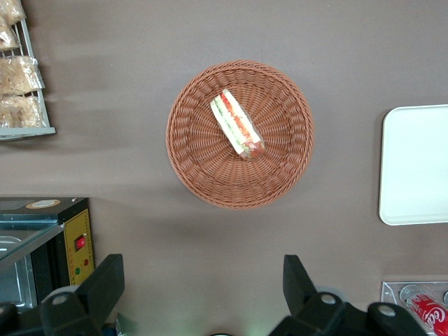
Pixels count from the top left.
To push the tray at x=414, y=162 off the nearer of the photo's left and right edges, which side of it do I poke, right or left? left
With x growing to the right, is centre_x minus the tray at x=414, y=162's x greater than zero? no
